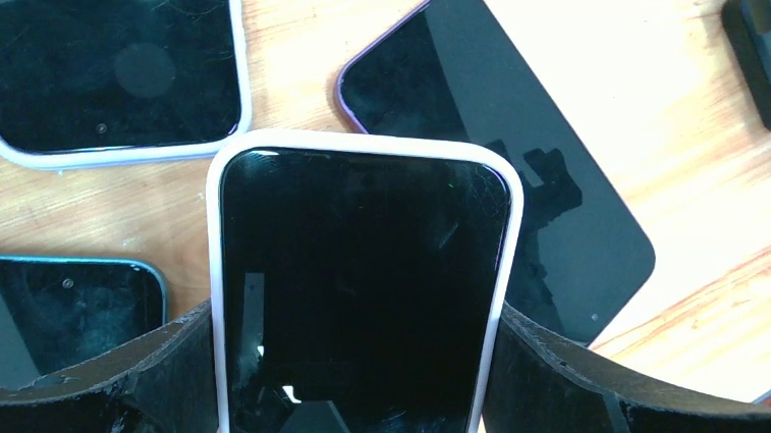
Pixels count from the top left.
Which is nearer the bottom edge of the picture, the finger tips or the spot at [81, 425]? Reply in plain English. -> The spot at [81, 425] is closer to the bottom edge than the finger tips.
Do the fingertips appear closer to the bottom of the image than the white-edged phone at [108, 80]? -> Yes.
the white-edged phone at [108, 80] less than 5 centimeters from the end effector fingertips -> no
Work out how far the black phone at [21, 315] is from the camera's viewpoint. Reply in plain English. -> Roughly 12.9 centimeters from the viewpoint.
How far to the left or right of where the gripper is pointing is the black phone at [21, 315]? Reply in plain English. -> About 9.8 centimeters to the left, I think.
